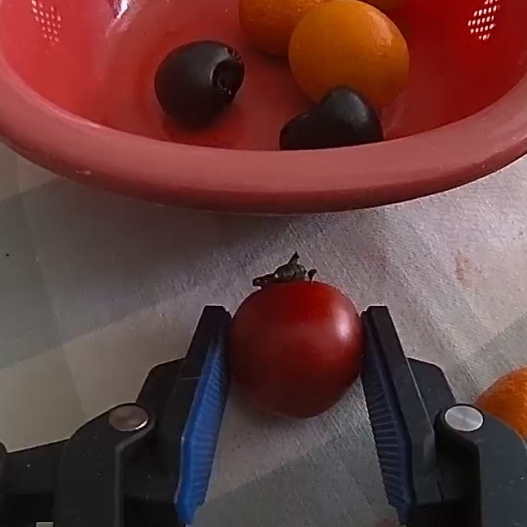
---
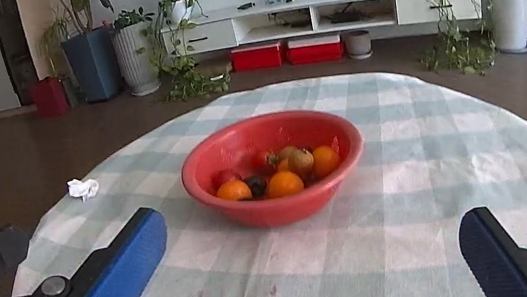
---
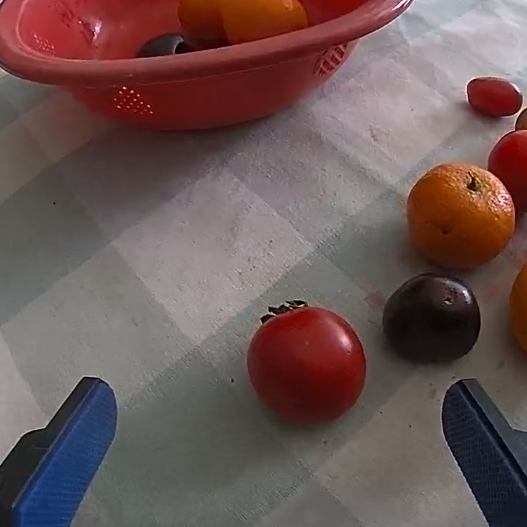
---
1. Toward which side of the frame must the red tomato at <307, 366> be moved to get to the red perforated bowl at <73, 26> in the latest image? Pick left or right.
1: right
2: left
2
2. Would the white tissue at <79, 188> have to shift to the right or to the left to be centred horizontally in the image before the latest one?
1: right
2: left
1
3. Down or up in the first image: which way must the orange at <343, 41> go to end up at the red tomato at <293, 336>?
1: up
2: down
2
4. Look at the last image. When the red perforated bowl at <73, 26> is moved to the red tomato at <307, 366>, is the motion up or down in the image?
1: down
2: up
1
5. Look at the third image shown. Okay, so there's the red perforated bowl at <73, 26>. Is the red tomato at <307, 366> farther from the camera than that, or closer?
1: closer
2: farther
1
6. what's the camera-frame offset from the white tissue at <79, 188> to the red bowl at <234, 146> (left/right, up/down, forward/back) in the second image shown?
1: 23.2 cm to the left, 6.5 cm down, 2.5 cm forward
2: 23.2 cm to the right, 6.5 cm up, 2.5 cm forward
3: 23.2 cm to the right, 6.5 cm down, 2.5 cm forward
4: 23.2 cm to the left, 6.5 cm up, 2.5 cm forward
2
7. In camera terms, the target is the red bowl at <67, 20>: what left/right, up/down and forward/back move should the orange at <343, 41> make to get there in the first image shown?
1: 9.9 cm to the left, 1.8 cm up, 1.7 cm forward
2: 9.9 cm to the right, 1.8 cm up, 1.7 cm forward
1
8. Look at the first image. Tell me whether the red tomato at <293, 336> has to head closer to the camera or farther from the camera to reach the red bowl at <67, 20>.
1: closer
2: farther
2
